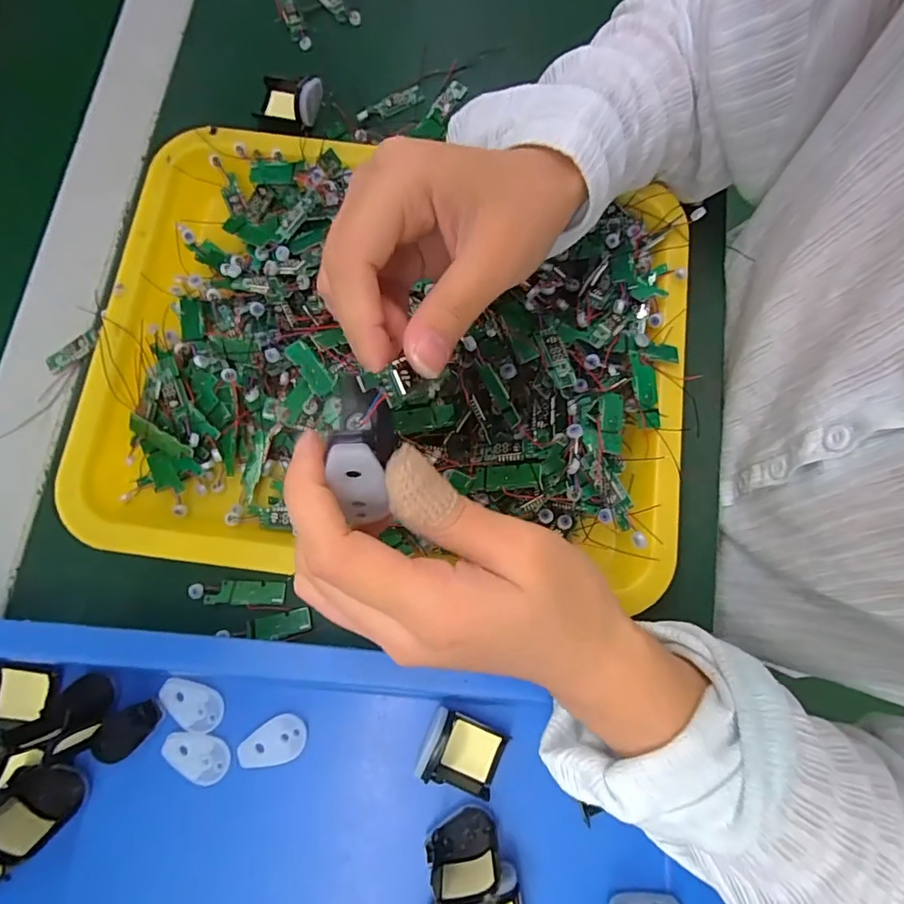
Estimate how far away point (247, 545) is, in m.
0.268
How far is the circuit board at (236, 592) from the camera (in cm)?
28.6
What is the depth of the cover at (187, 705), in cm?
26.9
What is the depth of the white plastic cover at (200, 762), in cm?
26.4
